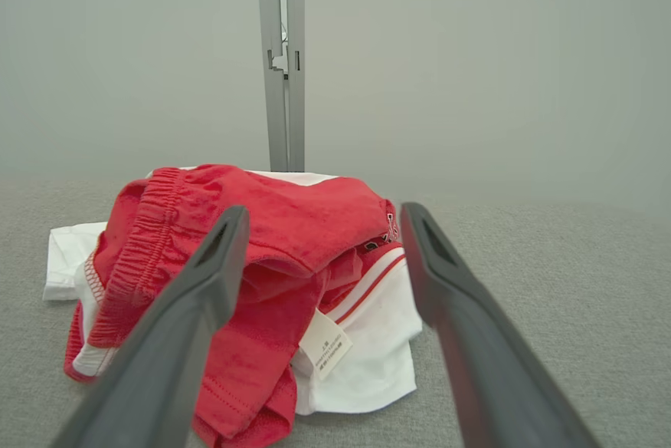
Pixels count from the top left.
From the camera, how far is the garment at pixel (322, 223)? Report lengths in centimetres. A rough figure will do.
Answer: 21
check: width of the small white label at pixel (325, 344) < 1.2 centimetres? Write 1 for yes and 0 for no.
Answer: 0
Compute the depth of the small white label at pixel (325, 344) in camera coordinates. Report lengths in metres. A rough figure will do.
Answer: 0.21
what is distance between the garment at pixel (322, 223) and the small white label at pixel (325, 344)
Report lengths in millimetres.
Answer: 69
